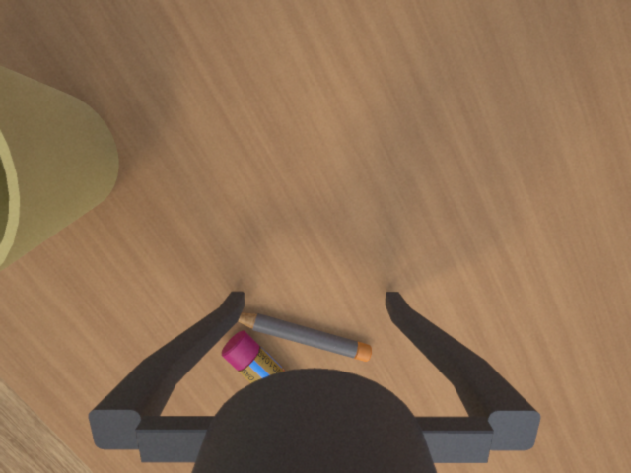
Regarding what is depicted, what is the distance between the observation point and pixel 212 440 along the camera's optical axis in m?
0.077

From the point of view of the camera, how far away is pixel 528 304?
0.192 meters

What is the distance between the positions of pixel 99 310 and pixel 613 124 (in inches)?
11.12

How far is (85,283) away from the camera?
19.0 cm

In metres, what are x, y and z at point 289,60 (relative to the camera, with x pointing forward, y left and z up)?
(0.158, 0.012, 0.080)

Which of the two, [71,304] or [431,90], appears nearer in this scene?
[431,90]

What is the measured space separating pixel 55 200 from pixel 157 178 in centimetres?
5.7

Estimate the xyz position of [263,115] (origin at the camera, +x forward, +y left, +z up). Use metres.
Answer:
(0.164, 0.025, 0.058)

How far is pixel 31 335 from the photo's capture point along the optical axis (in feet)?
0.655

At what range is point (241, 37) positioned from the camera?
6.10 inches

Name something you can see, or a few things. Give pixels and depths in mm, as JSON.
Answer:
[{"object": "pen", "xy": [307, 336], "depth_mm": 189}]

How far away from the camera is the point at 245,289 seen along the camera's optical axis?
0.190 meters

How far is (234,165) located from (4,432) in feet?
1.919

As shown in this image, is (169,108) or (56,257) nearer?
(169,108)

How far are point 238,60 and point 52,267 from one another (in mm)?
148

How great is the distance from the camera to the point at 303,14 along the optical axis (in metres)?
0.152

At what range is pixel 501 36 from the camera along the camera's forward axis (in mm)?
154

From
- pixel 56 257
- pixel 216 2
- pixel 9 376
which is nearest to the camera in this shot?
pixel 216 2
